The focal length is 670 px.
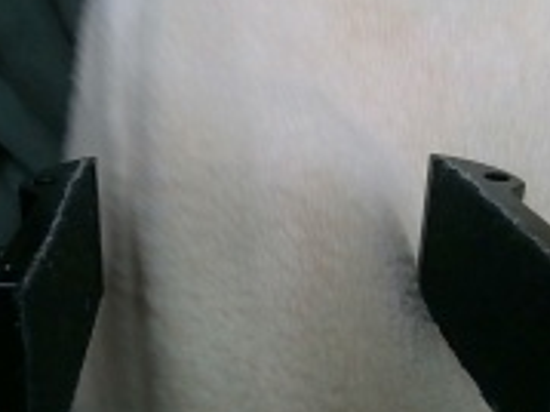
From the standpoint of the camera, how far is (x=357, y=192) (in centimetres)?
12.8

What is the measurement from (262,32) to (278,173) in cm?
3.7

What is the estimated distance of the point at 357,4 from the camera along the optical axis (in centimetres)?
14.9

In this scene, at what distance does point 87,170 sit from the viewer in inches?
4.02

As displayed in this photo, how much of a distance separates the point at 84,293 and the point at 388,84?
7.8cm

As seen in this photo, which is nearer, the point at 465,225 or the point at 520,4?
the point at 465,225

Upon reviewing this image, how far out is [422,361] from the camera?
0.101 meters

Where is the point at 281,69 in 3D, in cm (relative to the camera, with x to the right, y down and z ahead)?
(0.1, -2.9, 14.2)

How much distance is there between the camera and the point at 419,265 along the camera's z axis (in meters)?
0.101

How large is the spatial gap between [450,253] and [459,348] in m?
0.012

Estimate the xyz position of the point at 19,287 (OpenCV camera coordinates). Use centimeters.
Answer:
(-2.8, 0.9, 7.0)

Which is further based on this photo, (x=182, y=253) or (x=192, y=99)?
(x=192, y=99)

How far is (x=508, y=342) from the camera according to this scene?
0.079 metres

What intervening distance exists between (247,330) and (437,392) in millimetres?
34

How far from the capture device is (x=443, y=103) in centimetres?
13.6

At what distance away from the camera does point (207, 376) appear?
116 millimetres

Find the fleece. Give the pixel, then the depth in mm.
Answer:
(400,1), 148 mm

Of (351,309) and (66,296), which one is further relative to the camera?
(351,309)
